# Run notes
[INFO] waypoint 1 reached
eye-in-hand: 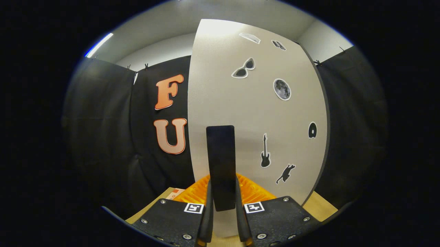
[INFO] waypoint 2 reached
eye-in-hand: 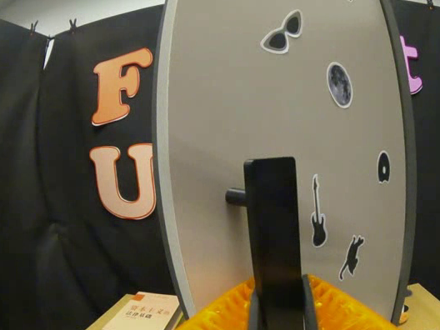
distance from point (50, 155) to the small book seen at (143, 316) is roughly 28.2 inches
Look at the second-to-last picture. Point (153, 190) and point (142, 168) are 10.2 inches apart.
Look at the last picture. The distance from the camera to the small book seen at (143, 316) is 23.0 inches.
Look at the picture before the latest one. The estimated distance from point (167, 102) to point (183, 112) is 6.2 inches.
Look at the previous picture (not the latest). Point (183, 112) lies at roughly 27.3 inches from the camera.
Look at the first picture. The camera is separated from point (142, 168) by 28.4 inches.
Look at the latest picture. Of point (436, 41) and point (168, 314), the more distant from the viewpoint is point (436, 41).
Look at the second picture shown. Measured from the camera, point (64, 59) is 34.9 inches away.
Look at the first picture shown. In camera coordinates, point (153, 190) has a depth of 28.4 inches.
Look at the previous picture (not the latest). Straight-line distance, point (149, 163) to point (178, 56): 42.2 inches.
